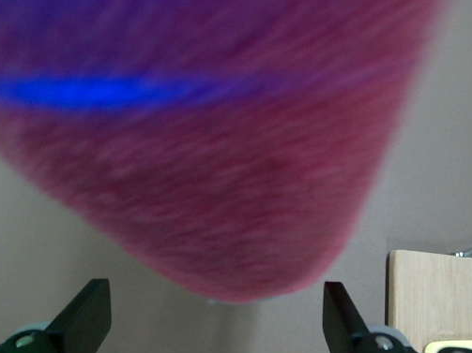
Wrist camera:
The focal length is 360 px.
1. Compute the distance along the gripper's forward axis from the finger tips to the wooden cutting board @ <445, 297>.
About 0.161 m
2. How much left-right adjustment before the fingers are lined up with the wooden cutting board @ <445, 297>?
Right by 0.200 m
